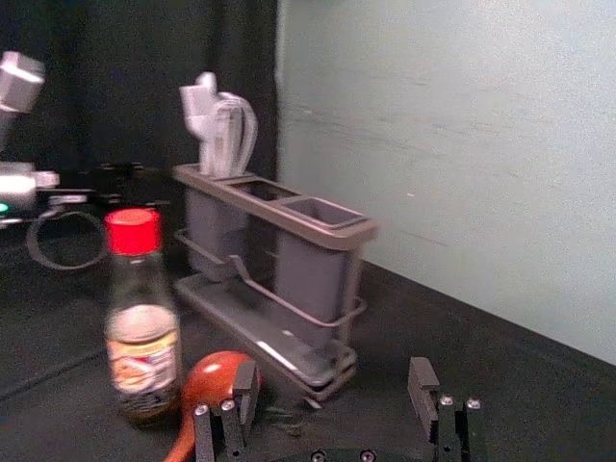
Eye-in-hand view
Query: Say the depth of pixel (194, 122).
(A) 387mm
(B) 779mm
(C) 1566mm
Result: A
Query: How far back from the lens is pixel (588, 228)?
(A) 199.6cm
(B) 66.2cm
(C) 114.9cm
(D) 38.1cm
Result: B
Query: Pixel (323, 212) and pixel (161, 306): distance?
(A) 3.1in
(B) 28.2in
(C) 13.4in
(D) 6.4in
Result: D
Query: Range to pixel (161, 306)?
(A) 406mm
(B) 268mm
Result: B
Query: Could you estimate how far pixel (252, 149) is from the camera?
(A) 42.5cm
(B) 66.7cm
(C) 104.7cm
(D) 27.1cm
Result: C
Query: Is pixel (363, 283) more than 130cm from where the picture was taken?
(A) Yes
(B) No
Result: B
